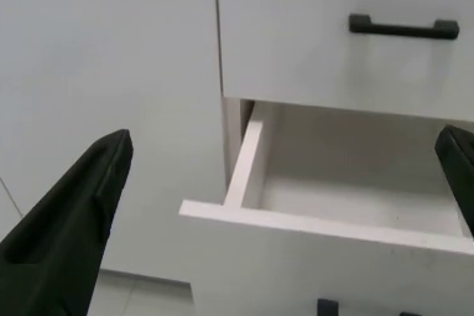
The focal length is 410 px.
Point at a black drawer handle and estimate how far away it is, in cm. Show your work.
Position in the image: (446, 29)
Endpoints: (349, 23), (458, 30)
Span in pixels = sqrt((458 - 349)^2 + (30 - 23)^2) = 109 px
Real span: about 10.2 cm
Depth = focal length * real span / span in pixels = 410 * 10.2 / 109 = 38.4 cm
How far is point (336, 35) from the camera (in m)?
0.410
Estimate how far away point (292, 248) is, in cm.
34.5
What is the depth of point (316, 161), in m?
0.648
